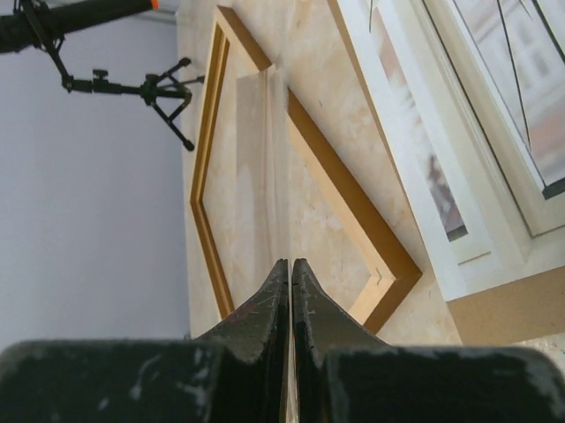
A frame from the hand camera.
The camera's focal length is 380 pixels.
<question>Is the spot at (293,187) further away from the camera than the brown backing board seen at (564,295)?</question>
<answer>Yes</answer>
